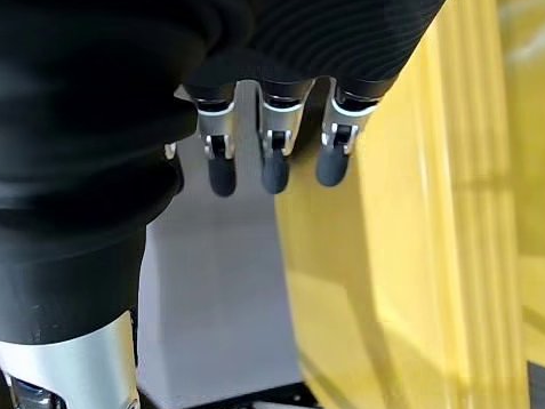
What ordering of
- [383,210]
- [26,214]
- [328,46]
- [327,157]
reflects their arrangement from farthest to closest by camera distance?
1. [383,210]
2. [327,157]
3. [328,46]
4. [26,214]

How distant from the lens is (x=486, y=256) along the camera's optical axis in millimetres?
158

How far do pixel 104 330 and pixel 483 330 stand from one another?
159 millimetres

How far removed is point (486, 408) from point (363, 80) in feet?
0.507

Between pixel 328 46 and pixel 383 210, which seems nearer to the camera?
pixel 328 46

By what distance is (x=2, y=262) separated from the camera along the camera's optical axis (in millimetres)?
49

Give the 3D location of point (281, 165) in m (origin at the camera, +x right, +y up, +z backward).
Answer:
(0.004, 0.017, -0.163)

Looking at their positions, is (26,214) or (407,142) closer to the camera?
(26,214)

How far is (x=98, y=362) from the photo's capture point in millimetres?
67

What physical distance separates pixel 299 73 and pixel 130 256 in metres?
0.059

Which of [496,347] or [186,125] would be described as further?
[496,347]

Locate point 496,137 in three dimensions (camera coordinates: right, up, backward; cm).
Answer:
(9.3, 2.7, -16.0)

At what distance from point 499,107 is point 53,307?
177 mm

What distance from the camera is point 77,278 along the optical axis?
5.7cm

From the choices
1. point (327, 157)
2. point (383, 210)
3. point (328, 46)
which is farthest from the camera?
point (383, 210)

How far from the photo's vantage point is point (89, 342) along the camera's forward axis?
64 mm

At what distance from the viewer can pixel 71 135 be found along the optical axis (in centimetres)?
4.7

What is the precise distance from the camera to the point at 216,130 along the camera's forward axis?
156 mm

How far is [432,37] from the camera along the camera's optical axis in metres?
0.155

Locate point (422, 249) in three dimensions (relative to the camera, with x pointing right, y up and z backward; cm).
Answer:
(7.0, -2.1, -17.1)

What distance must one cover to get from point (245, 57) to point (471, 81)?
116mm

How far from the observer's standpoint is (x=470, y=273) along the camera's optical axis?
158 millimetres

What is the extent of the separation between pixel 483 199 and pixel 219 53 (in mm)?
135
